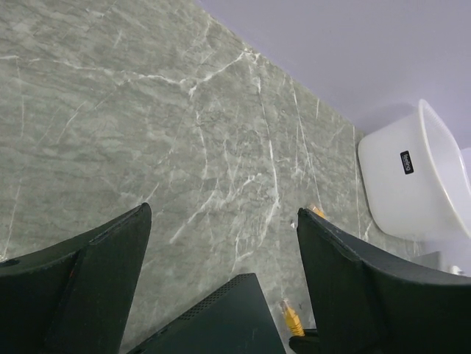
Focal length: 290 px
What is the lateral distance, with direction, from the gripper tips to the yellow plug at (291, 318) (inches)? Use signs: + is left. -2.6
From the camera, how far is the yellow plug at (291, 318) (inches)? 12.0
